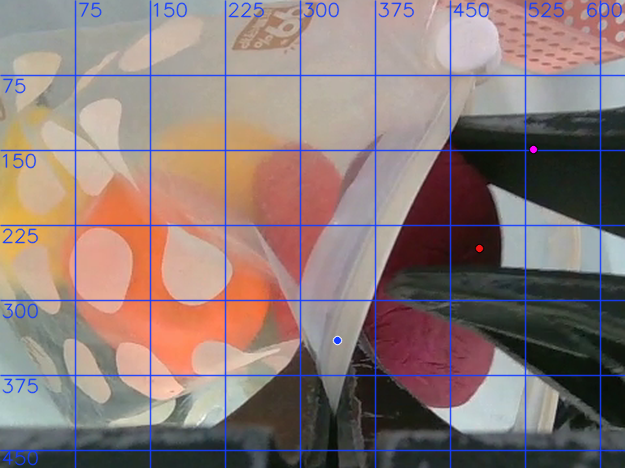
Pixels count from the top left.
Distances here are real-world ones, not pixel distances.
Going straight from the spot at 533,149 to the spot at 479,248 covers 1.1 inches.
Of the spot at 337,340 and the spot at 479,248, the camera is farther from the spot at 479,248.
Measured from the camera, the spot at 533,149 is 5.0 inches away.
